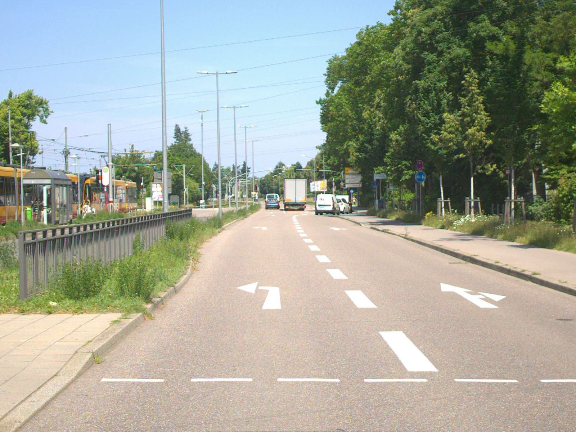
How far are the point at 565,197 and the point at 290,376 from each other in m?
41.8

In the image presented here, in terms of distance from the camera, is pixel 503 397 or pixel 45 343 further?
pixel 45 343

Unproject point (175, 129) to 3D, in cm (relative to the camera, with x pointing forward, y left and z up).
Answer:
(4175, 379, 291)

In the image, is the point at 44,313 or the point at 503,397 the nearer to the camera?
the point at 503,397

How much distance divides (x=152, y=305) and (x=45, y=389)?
590 centimetres

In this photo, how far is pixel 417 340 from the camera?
12.8 meters

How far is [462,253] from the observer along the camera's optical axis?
31.9 metres

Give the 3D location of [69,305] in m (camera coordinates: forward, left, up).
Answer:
(15.09, 2.67, -1.09)

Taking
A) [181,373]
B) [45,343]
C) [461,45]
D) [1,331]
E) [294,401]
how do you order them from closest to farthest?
[294,401] → [181,373] → [45,343] → [1,331] → [461,45]

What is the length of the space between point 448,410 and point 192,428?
6.11 ft

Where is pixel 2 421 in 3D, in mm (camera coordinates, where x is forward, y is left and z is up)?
(8055, 1863, -1329)

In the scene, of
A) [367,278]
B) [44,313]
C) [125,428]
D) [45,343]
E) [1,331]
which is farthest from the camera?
[367,278]

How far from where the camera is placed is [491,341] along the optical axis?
41.6ft

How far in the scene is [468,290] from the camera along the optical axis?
773 inches

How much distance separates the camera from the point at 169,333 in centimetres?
1345

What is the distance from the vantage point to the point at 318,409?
28.6 ft

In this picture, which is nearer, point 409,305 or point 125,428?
point 125,428

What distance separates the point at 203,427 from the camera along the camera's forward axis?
803 cm

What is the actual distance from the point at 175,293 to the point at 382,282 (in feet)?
17.0

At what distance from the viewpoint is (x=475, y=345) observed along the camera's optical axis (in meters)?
12.4

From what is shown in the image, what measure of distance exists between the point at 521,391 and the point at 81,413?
3.40 meters

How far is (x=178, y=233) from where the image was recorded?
30.4 m

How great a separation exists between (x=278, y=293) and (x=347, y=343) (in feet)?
20.5
